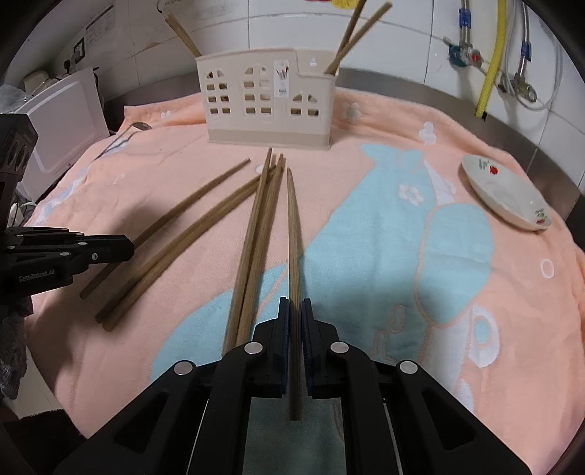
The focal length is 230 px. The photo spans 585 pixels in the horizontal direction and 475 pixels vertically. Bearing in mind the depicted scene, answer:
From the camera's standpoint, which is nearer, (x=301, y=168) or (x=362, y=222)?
(x=362, y=222)

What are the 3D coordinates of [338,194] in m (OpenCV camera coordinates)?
(0.046, -0.055, 0.219)

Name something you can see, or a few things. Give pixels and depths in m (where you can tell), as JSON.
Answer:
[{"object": "small white dish", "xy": [505, 197]}, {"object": "yellow hose", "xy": [490, 69]}, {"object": "cream holder", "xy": [269, 106], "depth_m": 0.248}]

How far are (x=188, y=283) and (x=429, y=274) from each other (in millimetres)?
183

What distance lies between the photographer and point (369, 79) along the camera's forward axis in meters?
0.28

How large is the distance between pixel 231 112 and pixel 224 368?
309 mm

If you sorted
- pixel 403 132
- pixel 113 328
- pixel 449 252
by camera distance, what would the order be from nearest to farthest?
pixel 113 328 → pixel 449 252 → pixel 403 132

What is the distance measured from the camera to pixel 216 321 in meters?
0.13

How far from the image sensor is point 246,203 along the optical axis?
207 millimetres

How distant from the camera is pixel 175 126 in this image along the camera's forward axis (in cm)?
37.3

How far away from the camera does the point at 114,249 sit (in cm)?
13.4

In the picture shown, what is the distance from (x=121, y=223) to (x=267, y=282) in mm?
180

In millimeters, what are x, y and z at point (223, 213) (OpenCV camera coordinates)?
(-61, -32, 195)

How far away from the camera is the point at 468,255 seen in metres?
0.17

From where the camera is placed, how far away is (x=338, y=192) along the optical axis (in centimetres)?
22.1

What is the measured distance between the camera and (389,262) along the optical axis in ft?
0.53

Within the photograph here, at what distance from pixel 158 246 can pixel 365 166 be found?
250mm

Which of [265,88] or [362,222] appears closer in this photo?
[362,222]
